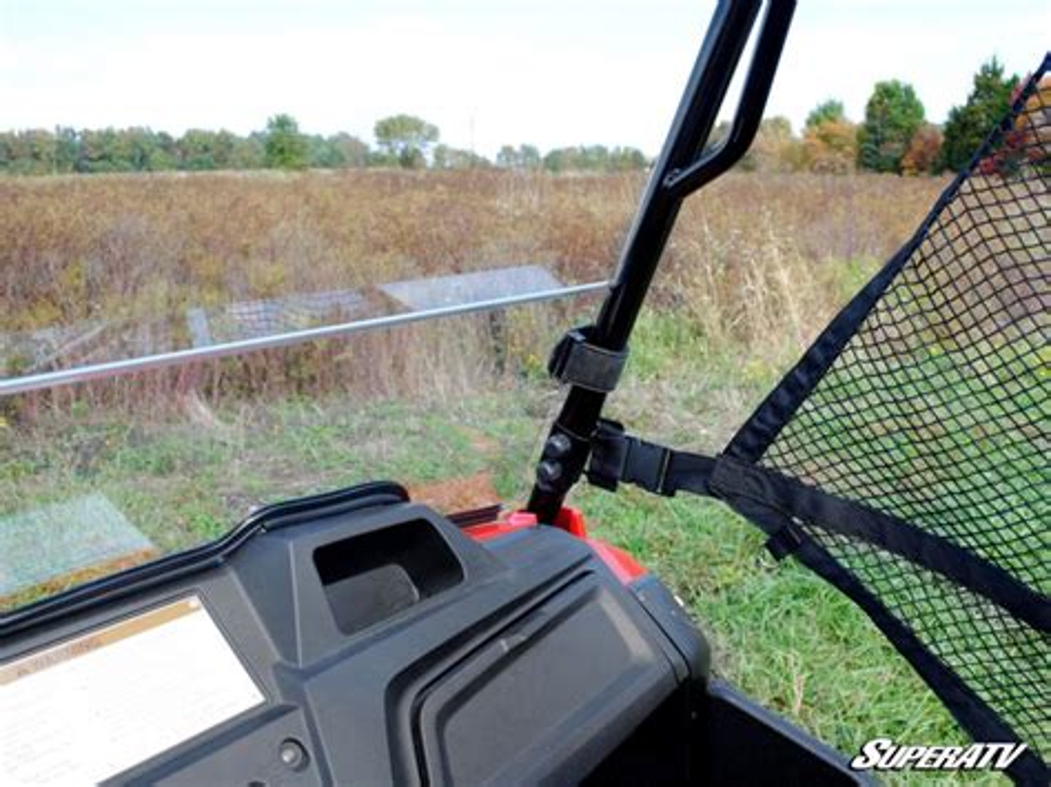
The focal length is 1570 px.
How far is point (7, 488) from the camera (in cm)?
161.1
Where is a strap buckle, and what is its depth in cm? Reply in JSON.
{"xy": [586, 362], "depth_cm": 168.7}
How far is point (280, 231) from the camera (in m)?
1.843
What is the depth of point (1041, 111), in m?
1.444
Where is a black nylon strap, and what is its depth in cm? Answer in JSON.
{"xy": [644, 464], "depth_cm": 169.7}
